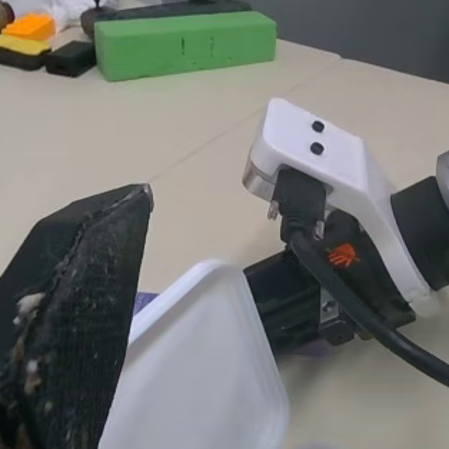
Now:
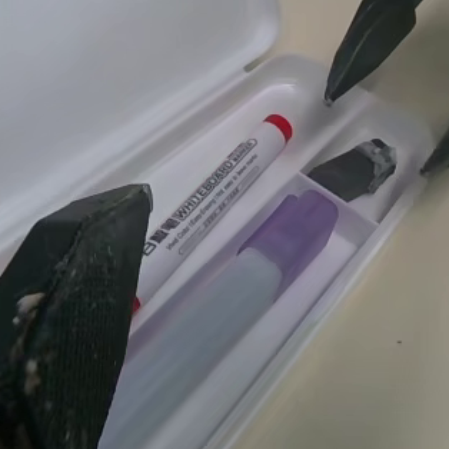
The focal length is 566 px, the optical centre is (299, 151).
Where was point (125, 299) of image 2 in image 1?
on the gripper
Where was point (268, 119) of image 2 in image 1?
out of view
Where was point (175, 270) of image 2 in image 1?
out of view
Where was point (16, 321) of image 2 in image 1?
on the gripper
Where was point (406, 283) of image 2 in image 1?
out of view
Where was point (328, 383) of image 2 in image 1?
out of view
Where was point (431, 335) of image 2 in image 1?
out of view
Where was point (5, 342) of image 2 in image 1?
on the gripper
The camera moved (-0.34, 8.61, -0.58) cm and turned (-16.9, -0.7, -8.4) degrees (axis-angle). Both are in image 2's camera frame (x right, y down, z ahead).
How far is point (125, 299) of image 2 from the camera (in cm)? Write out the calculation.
In image 1: it moves with the camera, so can't triangulate
Estimated depth ≈ 9.1 cm
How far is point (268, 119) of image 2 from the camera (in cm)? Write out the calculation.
In image 1: out of view, so can't triangulate
Estimated depth ≈ 24.7 cm
